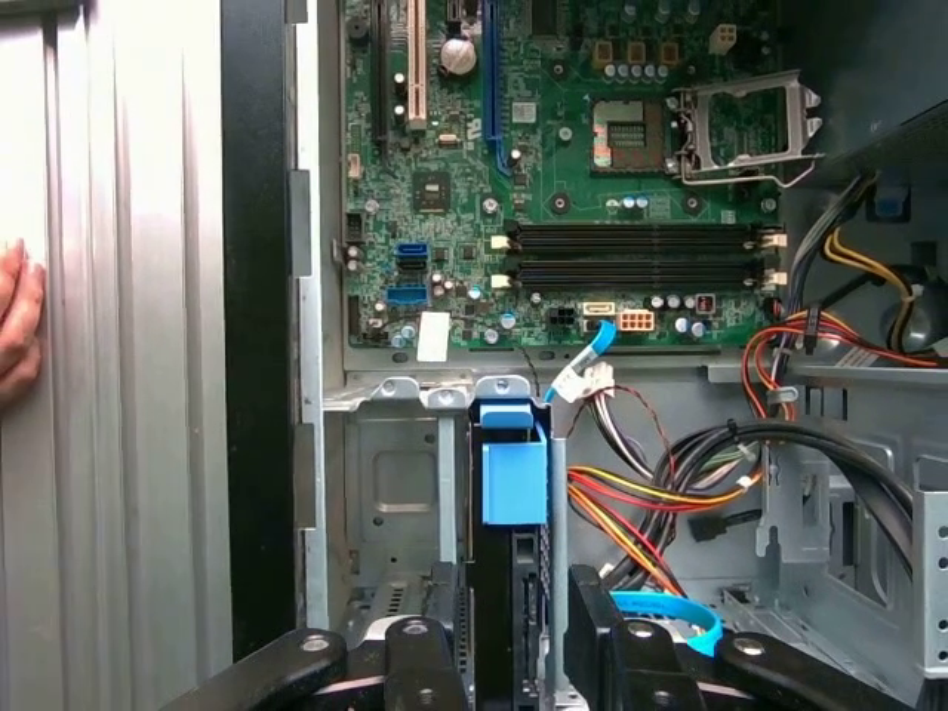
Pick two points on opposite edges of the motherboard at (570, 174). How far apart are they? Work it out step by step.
Real size: about 23.1 cm
Edge pixels: (344, 174), (766, 174)
Size in the image = 766 - 344 = 422 px
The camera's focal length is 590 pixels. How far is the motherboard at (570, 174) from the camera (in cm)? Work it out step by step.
Depth = focal length * real size / size in the image = 590 * 23.1 / 422 = 32.3 cm
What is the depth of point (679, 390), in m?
0.345
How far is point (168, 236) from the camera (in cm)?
34.1
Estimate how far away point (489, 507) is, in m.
0.189
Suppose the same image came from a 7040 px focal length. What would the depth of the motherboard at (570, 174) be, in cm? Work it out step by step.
Depth = focal length * real size / size in the image = 7040 * 23.1 / 422 = 385.4 cm
